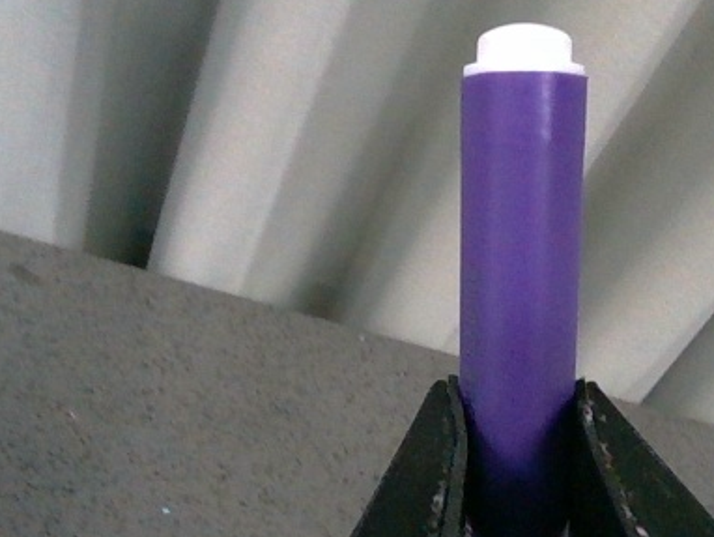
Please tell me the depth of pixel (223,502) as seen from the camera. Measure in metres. about 0.322 m
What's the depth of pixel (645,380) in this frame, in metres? about 0.465 m
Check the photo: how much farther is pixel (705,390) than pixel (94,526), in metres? about 0.211 m
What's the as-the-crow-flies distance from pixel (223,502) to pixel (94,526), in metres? about 0.051 m
